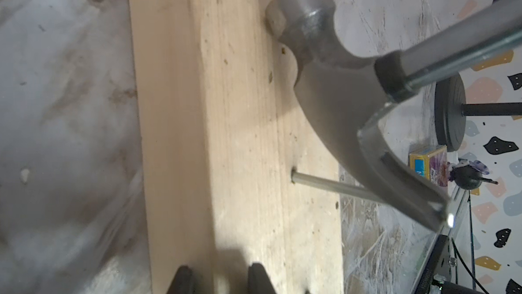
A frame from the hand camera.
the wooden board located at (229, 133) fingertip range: 44 millimetres.
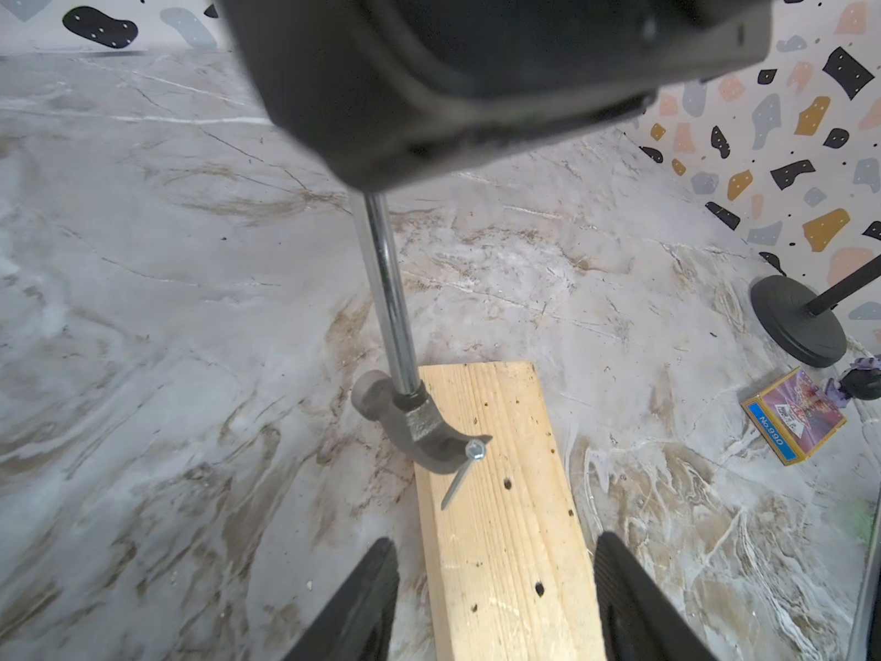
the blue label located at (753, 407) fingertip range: 338 millimetres.
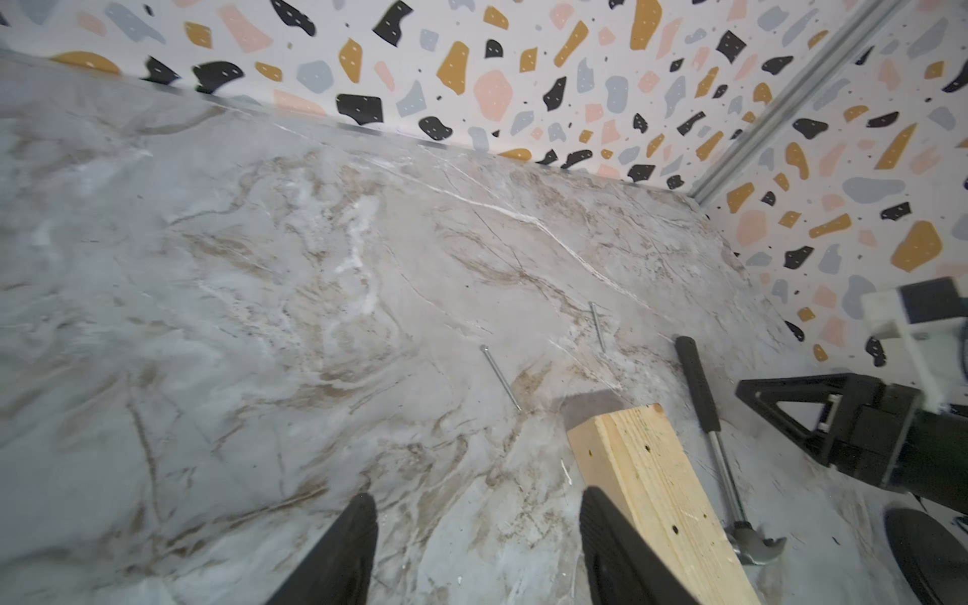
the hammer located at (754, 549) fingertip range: 341 millimetres.
